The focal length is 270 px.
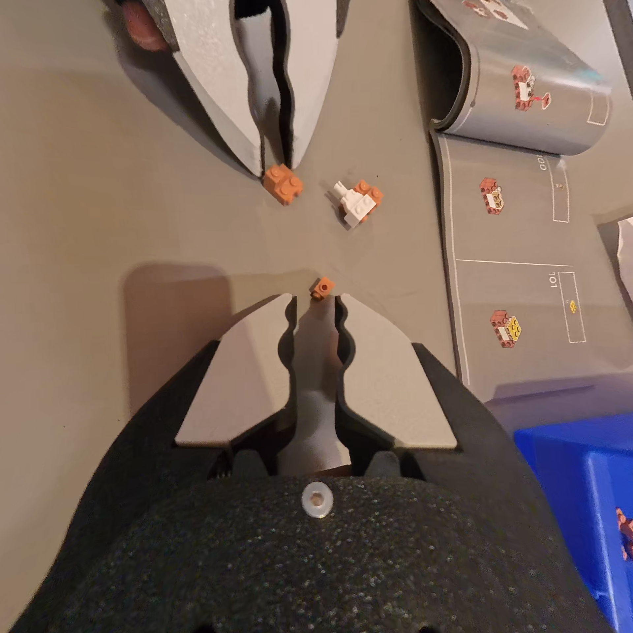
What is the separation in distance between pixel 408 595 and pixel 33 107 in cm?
22.0

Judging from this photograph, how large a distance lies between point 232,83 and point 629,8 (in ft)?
1.61

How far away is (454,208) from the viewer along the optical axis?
0.18 m

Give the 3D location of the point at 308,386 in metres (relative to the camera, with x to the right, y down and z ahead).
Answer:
(-0.004, 0.038, 0.144)

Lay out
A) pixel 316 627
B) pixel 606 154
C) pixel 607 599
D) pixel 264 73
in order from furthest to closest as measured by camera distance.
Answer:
pixel 606 154 > pixel 264 73 > pixel 607 599 > pixel 316 627

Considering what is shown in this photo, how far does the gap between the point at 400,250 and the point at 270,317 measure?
107 millimetres

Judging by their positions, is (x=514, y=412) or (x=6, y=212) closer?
(x=6, y=212)

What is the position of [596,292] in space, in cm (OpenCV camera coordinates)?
(22.9, -2.0, 21.7)

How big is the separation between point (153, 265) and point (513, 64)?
9.58 inches

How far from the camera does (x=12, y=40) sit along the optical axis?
0.13 metres

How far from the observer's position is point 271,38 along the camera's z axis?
0.16 meters

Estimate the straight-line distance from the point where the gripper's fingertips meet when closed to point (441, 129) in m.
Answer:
0.15

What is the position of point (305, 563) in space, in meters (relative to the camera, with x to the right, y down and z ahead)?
(-0.002, 0.039, 0.042)

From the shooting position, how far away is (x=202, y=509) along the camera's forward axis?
0.157 ft

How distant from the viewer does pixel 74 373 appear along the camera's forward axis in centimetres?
11.6

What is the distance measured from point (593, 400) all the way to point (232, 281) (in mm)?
273

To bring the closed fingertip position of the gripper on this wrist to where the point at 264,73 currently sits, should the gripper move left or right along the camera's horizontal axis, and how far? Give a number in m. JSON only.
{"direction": "left", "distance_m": 0.031}

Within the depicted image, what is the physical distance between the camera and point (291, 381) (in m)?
0.08

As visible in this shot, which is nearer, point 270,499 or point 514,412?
point 270,499

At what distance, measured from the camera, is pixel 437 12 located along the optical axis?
0.18 meters

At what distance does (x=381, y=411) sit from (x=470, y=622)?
38 mm

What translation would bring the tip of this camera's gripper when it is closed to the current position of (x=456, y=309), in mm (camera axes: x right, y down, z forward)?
(92, 5, 30)

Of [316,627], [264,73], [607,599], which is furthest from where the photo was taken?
[264,73]

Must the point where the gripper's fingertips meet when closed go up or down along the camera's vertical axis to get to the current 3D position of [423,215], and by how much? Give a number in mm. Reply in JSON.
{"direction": "up", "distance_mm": 59}

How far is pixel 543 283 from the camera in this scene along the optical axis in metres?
0.20

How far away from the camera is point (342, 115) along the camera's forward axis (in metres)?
0.17

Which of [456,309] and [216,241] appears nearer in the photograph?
[216,241]
